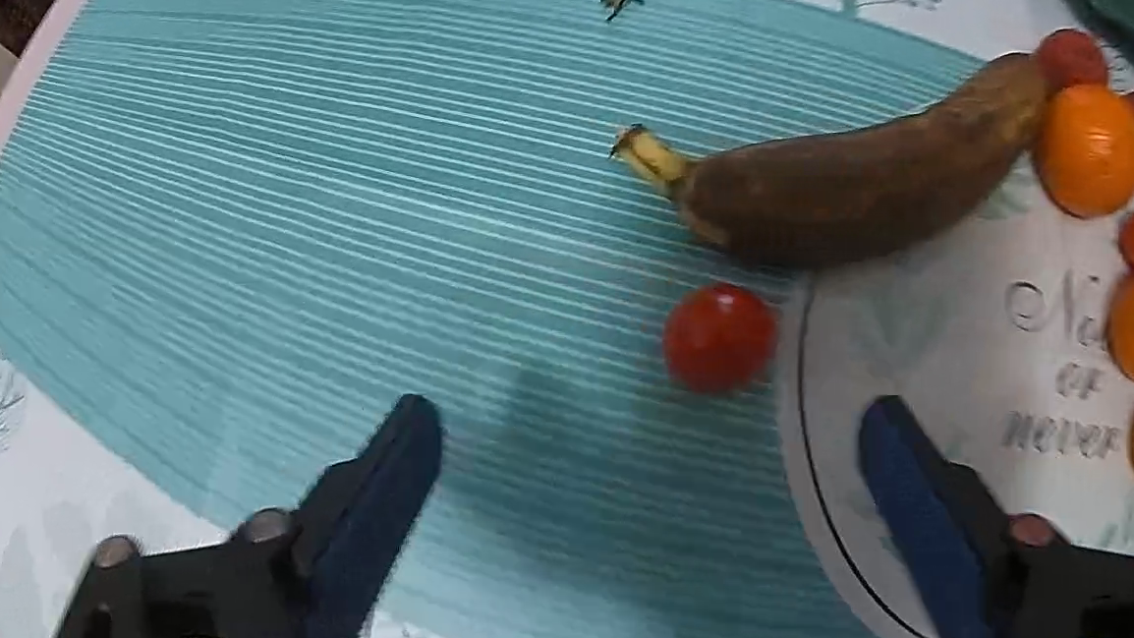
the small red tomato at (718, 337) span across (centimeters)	2.7
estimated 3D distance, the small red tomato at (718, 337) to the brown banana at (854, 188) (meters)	0.051
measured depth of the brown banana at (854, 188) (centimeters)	14.5
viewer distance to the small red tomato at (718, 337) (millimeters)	140
